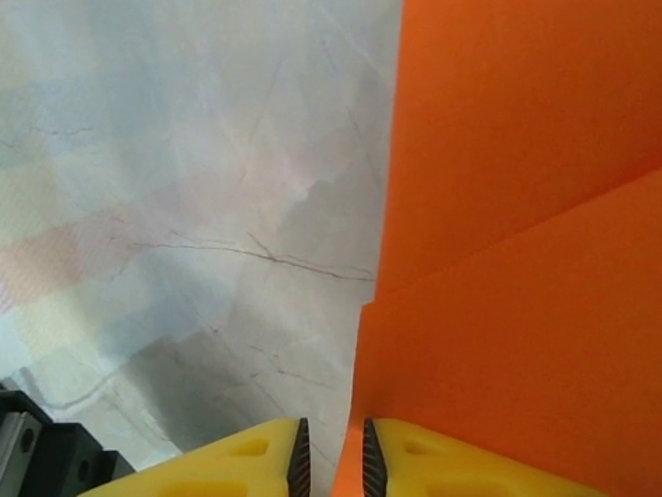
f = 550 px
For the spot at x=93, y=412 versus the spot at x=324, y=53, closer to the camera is the spot at x=324, y=53.
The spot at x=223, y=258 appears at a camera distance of 121 millimetres.
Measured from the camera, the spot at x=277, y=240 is 105 millimetres away.
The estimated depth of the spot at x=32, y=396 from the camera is 370 millimetres.
